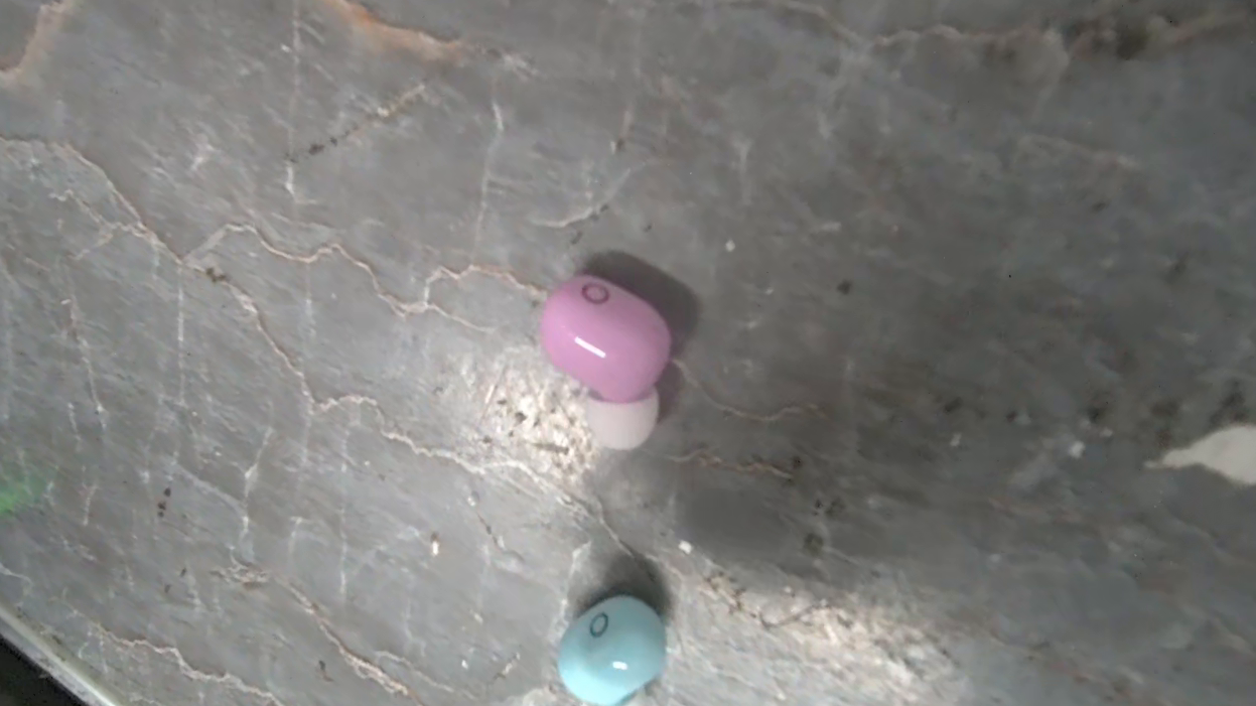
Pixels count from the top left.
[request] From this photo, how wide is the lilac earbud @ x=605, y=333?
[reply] 16 mm, roughly.
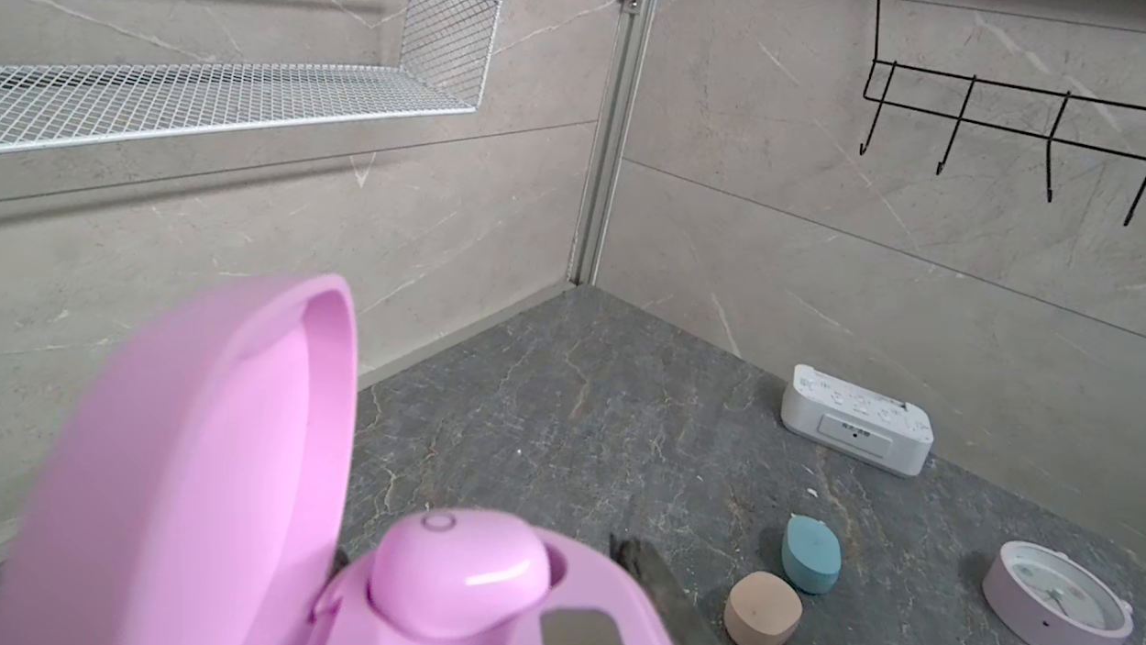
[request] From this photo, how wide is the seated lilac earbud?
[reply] 14 mm, roughly.
